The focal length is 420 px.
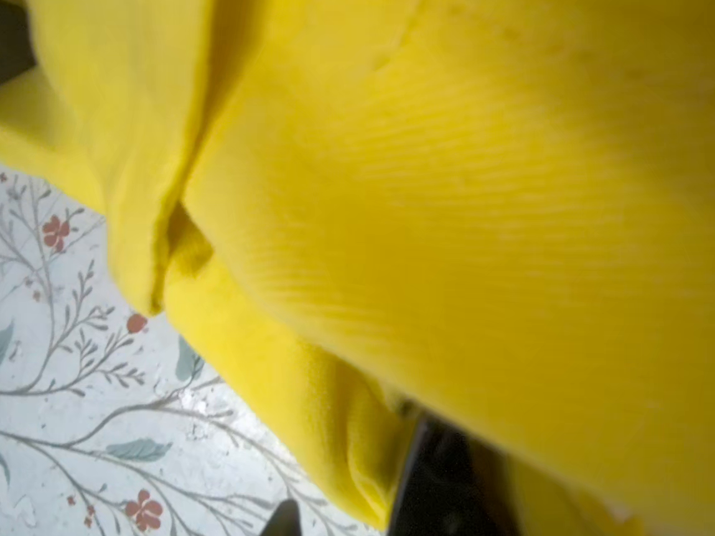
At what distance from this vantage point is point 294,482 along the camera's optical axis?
0.466ft

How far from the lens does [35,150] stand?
150 millimetres

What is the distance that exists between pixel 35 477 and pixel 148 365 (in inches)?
2.85

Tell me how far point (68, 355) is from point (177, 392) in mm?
49

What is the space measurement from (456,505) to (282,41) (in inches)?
3.36

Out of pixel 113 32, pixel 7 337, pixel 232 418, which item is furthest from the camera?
pixel 7 337

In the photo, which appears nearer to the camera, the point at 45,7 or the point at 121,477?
the point at 45,7

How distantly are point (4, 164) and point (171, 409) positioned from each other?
10.5cm

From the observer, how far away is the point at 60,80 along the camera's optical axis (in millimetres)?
116

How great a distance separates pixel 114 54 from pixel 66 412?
134 millimetres

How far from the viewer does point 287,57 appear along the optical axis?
0.242 ft

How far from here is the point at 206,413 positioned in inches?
5.95

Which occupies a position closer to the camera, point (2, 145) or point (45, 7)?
point (45, 7)

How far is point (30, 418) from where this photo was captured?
174 mm

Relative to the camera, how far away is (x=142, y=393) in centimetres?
15.8

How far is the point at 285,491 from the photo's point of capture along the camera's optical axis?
0.470 feet

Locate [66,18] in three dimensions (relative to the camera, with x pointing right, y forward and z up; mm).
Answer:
(-70, 108, 56)

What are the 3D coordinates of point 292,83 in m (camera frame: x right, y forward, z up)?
(-0.011, 0.073, 0.029)

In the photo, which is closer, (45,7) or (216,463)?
(45,7)

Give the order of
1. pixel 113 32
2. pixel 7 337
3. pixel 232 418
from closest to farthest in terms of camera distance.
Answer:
pixel 113 32 → pixel 232 418 → pixel 7 337

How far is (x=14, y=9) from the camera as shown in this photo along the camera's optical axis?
0.119m

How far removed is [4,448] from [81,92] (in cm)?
15.1

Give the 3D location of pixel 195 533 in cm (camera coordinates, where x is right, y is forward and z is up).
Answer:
(-5.9, 15.3, -9.2)
